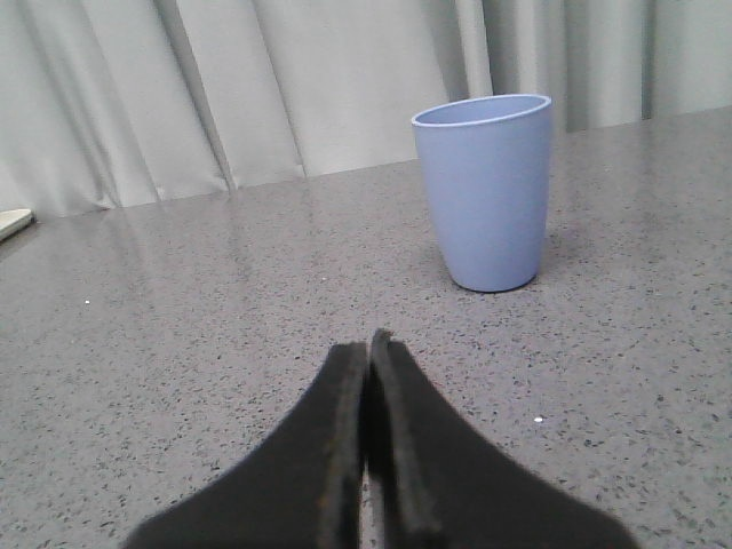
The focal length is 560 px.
Can you tell me whether point x=350, y=287 or point x=71, y=130 is closer to the camera?
point x=350, y=287

what depth is point x=217, y=30 at
Measure in centimetres.
59.5

How far does the camera sit from point x=28, y=496, in centimetres?
23.7

What's the length of the vector from point x=275, y=412 to point x=28, y=496, in centimetres?
10.6

